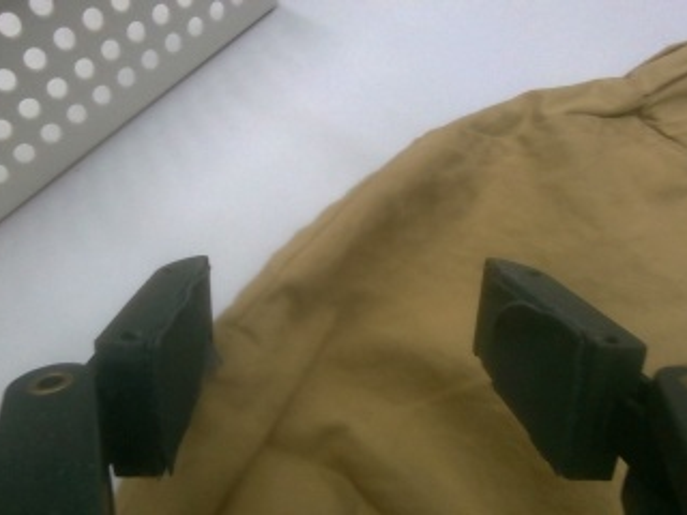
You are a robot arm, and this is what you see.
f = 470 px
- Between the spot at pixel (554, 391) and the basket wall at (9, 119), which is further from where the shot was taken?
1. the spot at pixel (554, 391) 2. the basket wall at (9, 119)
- 2. the basket wall at (9, 119)
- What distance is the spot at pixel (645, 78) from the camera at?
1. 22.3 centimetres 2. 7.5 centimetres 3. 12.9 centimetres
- 1. 22.3 centimetres
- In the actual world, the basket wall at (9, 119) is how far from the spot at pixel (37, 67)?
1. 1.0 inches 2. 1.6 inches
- 1. 1.0 inches
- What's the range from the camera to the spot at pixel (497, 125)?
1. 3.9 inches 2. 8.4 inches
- 2. 8.4 inches
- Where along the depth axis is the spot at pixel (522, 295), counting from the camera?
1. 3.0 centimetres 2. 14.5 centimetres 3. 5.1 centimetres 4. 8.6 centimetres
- 4. 8.6 centimetres
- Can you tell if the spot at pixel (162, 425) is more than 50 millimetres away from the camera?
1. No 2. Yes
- 2. Yes
